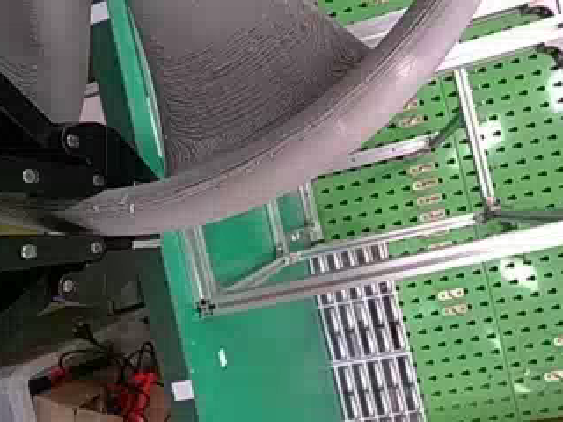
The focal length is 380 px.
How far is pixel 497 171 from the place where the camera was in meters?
1.101

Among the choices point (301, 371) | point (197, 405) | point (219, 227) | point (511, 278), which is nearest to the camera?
point (197, 405)

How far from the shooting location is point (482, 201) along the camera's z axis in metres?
0.698

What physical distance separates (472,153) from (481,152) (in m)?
0.016

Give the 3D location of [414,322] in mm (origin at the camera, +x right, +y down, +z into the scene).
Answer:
(419, 352, 1161)

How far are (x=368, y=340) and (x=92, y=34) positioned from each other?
94.3 cm

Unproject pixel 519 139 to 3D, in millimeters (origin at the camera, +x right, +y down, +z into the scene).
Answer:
(719, -216, 1085)

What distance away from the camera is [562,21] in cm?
33.7

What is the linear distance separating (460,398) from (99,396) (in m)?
1.007

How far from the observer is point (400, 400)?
3.322 ft

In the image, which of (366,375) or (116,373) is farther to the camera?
(366,375)

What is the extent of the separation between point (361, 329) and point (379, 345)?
6.4 centimetres

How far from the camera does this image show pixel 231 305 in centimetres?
41.2

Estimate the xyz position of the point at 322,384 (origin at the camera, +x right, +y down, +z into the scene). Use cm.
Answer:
(10.3, 42.6, 92.2)

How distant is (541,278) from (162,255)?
1.143 m

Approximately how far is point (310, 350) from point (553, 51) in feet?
2.432

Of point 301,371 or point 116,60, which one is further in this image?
point 301,371

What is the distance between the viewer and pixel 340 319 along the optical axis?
105.8 centimetres

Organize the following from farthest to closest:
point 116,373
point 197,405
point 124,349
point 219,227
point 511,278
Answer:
point 511,278 → point 124,349 → point 116,373 → point 219,227 → point 197,405

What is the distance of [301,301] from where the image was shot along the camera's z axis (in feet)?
3.028

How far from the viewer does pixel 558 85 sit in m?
1.061

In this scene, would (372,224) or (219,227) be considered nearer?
(219,227)

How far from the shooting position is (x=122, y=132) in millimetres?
403
